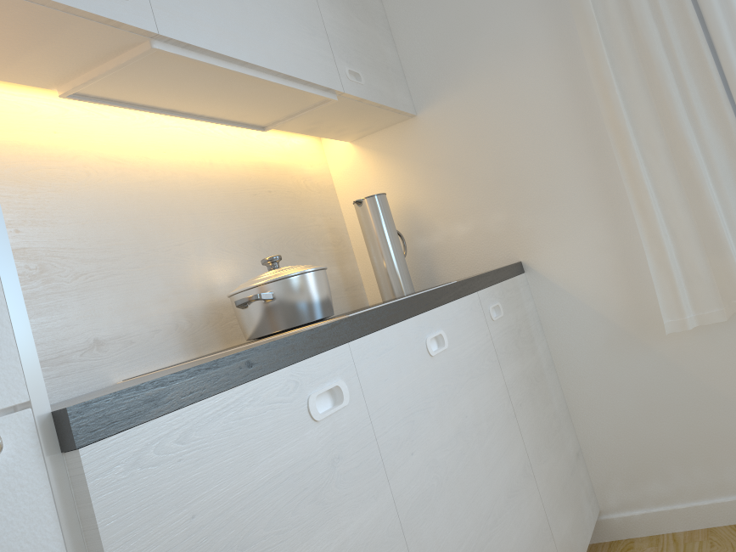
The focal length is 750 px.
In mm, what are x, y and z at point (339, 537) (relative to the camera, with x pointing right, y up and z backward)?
(-39, -367, -1085)

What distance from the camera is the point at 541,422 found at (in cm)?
219

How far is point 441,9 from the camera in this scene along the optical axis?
2576 millimetres

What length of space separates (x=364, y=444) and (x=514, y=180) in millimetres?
1520

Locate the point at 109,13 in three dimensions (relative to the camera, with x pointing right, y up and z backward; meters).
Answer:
(-0.44, 0.45, -1.26)

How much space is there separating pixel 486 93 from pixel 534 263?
60cm

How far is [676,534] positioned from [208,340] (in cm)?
159

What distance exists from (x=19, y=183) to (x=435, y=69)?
1.55 meters

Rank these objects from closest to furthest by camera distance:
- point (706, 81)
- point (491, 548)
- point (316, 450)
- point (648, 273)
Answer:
point (316, 450) < point (491, 548) < point (706, 81) < point (648, 273)

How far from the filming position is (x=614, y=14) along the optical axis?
2294mm

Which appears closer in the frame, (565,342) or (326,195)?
(565,342)

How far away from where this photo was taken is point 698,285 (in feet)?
7.39

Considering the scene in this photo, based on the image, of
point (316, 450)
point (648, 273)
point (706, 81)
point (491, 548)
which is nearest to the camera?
point (316, 450)

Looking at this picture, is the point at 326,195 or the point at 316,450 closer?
the point at 316,450

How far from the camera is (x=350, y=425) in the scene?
3.93 ft

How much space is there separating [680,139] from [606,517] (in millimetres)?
1233

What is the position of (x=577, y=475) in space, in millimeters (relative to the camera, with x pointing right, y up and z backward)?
(654, -618, -2389)

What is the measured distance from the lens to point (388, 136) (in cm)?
270

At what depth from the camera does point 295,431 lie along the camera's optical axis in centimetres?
106

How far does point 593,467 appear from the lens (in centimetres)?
251

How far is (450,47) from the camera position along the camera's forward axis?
258 cm

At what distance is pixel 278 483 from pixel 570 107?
1834 millimetres
